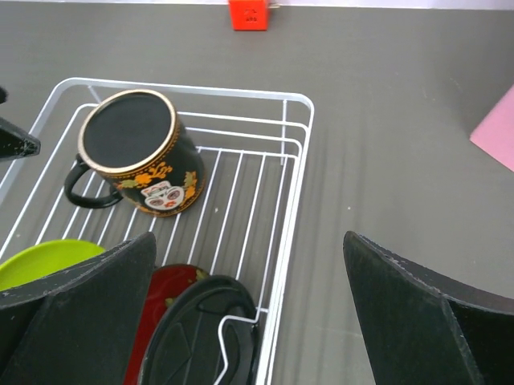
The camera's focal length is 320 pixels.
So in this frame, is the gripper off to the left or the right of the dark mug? Right
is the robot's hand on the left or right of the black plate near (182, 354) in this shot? Right
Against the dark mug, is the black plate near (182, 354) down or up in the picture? Down
